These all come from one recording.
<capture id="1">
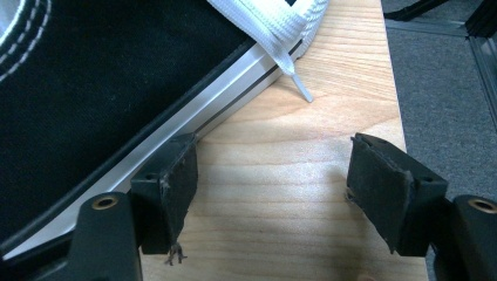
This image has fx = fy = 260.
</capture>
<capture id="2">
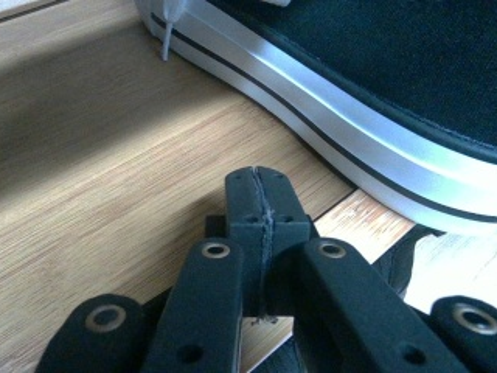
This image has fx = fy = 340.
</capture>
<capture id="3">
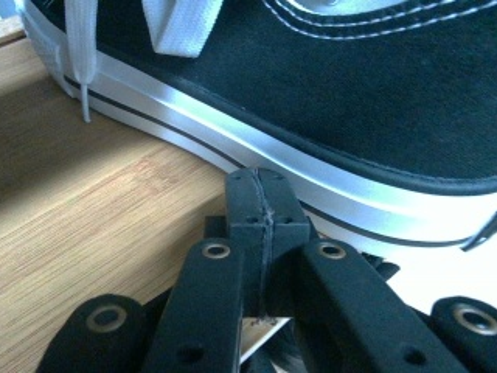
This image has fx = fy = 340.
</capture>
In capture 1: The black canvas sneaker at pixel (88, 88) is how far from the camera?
0.072 m
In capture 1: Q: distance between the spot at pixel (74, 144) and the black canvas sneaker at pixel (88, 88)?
0.018 m
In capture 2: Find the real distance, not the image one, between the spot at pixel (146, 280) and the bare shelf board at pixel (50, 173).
0.057 m
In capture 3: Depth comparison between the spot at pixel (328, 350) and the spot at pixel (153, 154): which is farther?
the spot at pixel (153, 154)
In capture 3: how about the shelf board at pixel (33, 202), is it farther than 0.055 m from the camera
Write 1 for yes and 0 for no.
1
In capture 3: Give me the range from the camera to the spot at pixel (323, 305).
0.062 m
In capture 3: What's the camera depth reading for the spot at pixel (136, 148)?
0.134 m
